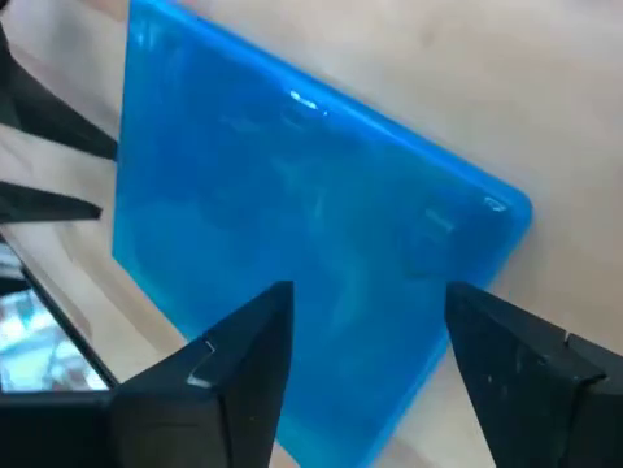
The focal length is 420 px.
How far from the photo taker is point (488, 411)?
82 mm

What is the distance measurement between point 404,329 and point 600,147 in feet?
0.242

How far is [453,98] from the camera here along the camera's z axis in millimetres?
108

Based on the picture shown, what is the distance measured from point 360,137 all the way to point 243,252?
7.3 cm

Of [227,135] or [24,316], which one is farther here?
[24,316]

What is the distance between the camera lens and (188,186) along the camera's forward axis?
0.188 meters

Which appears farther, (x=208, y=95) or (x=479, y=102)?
(x=208, y=95)

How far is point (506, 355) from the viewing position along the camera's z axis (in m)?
0.074

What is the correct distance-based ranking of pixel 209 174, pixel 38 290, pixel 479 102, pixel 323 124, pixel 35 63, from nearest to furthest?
pixel 479 102 < pixel 323 124 < pixel 209 174 < pixel 35 63 < pixel 38 290

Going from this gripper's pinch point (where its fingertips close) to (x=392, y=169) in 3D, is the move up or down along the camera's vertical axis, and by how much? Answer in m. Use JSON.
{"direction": "up", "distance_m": 0.038}

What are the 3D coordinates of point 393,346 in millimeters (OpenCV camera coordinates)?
(27, 36, 135)

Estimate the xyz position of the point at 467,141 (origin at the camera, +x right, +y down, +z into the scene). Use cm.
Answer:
(4.1, -2.4, 10.8)

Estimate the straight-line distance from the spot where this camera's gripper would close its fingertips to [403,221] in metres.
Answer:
0.028

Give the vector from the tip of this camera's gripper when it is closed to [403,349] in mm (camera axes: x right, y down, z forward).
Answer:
(11, 18, 25)

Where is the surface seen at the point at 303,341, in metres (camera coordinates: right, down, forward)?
(-0.003, 0.041, 0.161)

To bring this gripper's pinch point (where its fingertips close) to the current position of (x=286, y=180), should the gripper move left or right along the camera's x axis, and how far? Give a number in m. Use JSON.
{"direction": "left", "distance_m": 0.027}

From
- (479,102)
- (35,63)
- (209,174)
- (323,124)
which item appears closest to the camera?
(479,102)

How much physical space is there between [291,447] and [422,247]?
11.3cm

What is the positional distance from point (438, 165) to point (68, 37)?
0.745ft

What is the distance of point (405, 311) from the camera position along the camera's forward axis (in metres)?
0.129

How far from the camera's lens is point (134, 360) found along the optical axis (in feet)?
0.909

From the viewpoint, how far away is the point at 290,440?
17.9cm

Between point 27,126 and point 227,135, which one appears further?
point 27,126

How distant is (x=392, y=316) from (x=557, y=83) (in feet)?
0.259

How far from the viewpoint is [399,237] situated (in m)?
0.125

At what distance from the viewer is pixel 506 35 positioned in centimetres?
9.6

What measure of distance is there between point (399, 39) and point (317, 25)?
0.098ft
